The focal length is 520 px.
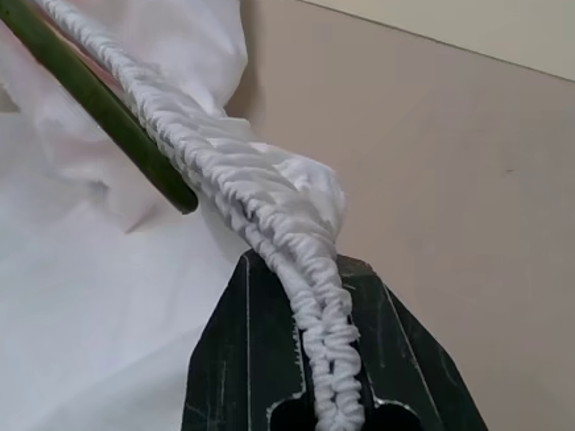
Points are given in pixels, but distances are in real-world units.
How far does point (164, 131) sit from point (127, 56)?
0.021 m

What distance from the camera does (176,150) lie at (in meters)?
0.087

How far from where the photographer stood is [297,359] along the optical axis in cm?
6.1

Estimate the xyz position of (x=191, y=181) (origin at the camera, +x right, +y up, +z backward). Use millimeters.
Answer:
(-16, 6, -87)

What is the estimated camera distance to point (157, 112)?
0.295 ft

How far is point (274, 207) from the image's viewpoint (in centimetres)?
7.5

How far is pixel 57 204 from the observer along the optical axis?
0.907ft

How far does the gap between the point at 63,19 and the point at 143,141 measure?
35 millimetres

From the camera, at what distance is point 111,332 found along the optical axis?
0.219 m

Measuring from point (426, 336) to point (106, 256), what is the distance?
20.4 centimetres

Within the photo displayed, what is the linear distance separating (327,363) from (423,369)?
12 millimetres

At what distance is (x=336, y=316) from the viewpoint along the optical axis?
0.212 feet

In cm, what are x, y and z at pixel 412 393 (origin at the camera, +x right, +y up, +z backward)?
(1.4, -2.0, -5.9)

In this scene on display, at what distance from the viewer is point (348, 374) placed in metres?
0.060

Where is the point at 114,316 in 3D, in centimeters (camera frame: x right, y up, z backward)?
(-7.6, -4.4, -22.2)

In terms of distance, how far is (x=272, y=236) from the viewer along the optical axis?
73 mm

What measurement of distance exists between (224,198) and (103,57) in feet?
0.138
